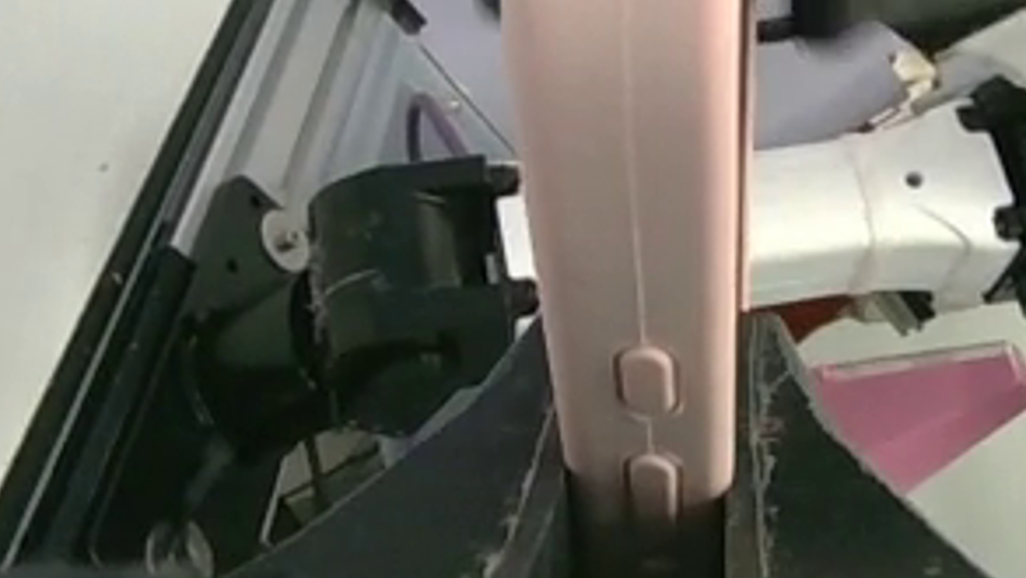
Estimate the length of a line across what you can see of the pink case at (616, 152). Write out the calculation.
Physical span ≈ 1.3 cm
Edge pixels: (519, 149), (746, 156)
Apparent span = √((746 − 519)² + (156 − 149)²) = 227 px
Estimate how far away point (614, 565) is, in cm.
10.1
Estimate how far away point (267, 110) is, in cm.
65.2
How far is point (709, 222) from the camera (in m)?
0.080
